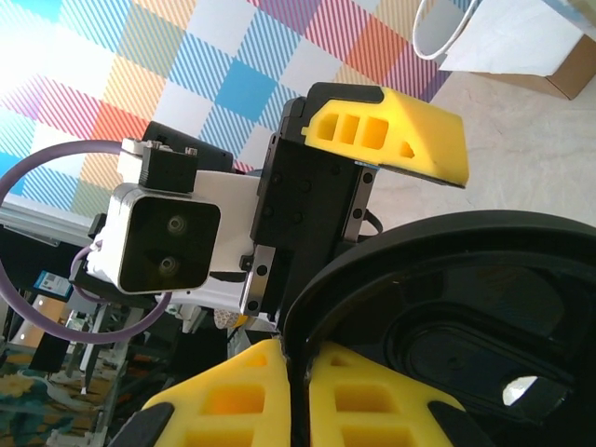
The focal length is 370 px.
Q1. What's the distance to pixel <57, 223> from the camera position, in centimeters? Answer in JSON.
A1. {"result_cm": 75.4}

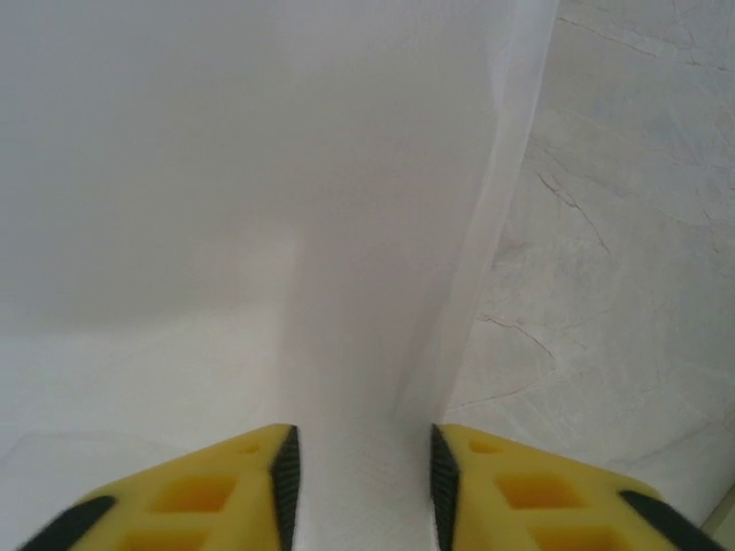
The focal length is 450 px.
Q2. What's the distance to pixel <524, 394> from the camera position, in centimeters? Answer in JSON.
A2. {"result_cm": 20.9}

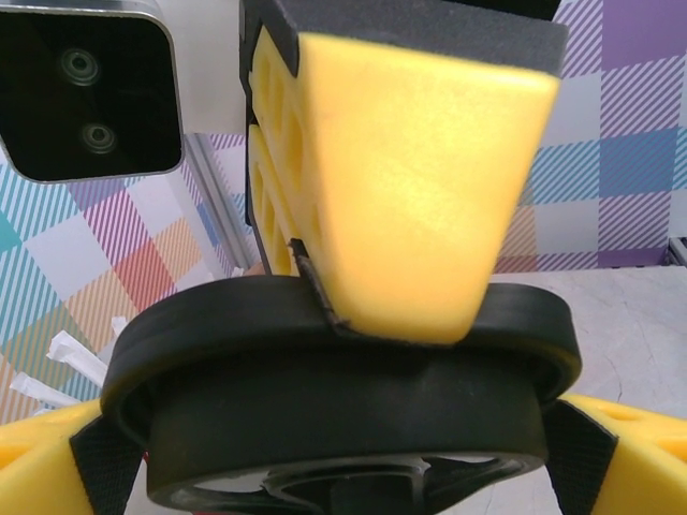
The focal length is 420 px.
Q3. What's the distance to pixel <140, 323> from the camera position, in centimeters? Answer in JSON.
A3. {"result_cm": 6.1}

